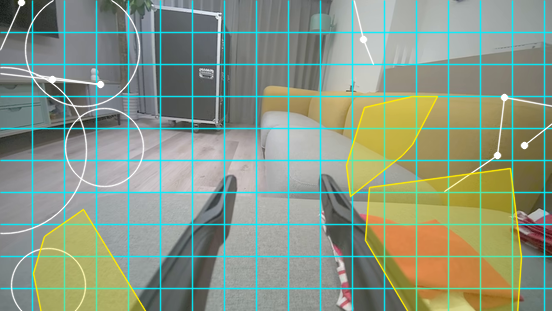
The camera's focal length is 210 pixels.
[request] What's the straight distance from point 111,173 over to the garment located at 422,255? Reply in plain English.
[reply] About 158.8 centimeters apart.
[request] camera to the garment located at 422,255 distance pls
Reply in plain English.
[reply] About 24.7 centimeters.
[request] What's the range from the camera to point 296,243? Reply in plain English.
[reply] Its depth is about 30.2 centimeters.
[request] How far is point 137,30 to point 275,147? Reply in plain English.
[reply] Best guess: 346.1 centimeters.
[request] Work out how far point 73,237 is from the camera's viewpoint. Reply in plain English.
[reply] I'd say 27.8 centimeters.
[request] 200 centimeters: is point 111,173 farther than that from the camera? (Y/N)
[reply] N.
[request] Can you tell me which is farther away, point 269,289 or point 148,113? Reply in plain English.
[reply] My answer is point 148,113.
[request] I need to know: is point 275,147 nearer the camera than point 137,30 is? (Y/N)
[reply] Y.
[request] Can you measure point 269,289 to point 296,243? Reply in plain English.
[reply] They're about 8.6 centimeters apart.
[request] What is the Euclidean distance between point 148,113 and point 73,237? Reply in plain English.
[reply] About 377.7 centimeters, straight-line.
